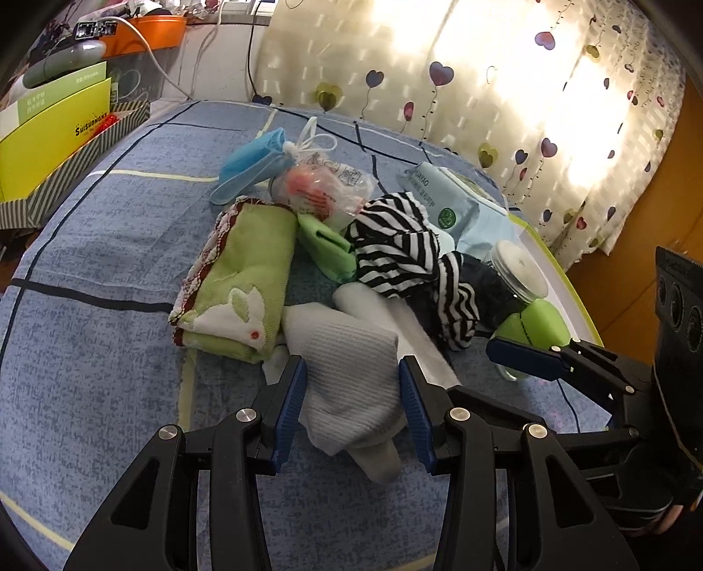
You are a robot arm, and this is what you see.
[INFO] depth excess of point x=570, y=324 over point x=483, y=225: 6.5 centimetres
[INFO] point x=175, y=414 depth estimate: 10.5 centimetres
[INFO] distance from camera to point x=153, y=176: 20.1 centimetres
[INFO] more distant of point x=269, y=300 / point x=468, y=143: point x=468, y=143
